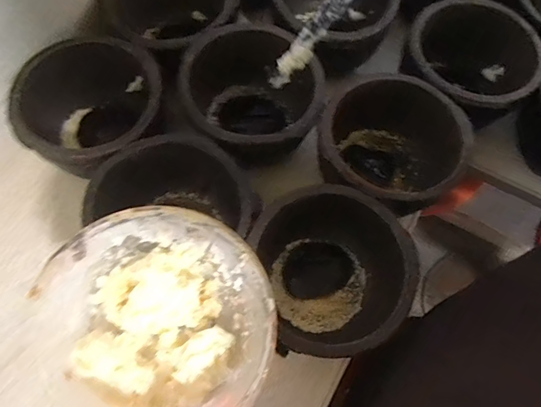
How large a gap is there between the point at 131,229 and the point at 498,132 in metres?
0.436

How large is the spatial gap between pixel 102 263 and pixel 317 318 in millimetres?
215

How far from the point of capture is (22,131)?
1.242 feet

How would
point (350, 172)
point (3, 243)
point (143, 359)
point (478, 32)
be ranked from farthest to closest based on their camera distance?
point (478, 32)
point (3, 243)
point (350, 172)
point (143, 359)

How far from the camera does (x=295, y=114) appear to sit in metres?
0.487

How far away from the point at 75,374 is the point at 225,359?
0.095 meters

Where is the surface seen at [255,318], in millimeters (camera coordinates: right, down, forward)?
(-10, 78, 276)

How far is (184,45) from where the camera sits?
0.426m

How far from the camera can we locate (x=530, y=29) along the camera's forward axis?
1.503 ft

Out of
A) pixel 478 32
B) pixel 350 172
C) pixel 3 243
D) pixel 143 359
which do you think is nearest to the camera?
pixel 143 359

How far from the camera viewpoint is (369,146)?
1.564ft

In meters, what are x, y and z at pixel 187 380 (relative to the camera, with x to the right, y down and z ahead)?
(-0.056, 0.118, 0.272)

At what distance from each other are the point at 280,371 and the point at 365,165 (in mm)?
242

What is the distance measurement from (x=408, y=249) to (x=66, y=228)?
0.364 metres

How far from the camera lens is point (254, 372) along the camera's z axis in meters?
0.250

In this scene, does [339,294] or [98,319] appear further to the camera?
[339,294]

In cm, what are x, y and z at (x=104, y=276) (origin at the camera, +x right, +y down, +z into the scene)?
(-11.7, 5.2, 28.7)

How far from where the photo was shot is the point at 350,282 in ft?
1.359

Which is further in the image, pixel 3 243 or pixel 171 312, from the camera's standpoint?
pixel 3 243

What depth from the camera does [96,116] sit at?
0.475 m

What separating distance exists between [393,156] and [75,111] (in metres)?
0.371

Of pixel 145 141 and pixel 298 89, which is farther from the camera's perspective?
pixel 298 89

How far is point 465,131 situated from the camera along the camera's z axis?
0.404 m
